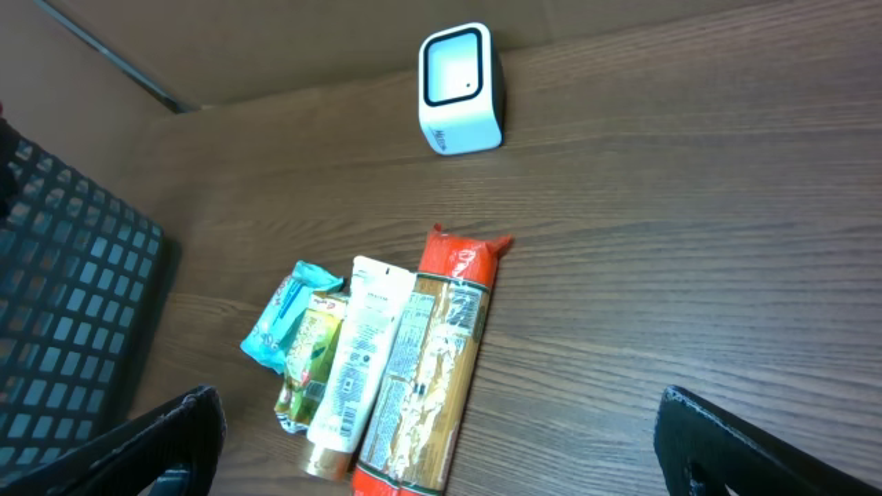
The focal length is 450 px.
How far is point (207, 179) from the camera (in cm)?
77.1
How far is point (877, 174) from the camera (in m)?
0.349
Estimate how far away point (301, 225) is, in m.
0.612
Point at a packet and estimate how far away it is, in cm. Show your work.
Pixel: (268, 342)
Edge pixels: (258, 362), (322, 268)
Span in pixels = √((322 − 258)² + (362 − 268)²) = 114 px
Physical span ≈ 12.8 cm
Depth = focal length × physical span / span in pixels = 450 × 12.8 / 114 = 50.5 cm
